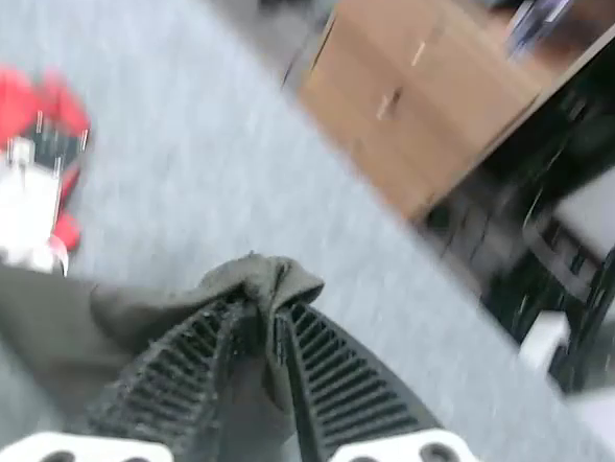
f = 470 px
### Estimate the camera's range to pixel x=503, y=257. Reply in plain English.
Pixel x=503, y=257 is at a depth of 141.8 centimeters.

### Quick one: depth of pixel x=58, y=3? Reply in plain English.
Pixel x=58, y=3 lies at roughly 52.4 centimeters from the camera.

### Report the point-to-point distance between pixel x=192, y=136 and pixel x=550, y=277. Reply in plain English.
A string stretched from pixel x=192, y=136 to pixel x=550, y=277 would measure 115.3 centimeters.

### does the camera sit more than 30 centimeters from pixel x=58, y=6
Yes.

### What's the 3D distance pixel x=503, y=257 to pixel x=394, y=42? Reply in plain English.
Pixel x=394, y=42 lies at a distance from pixel x=503, y=257 of about 71.6 centimeters.

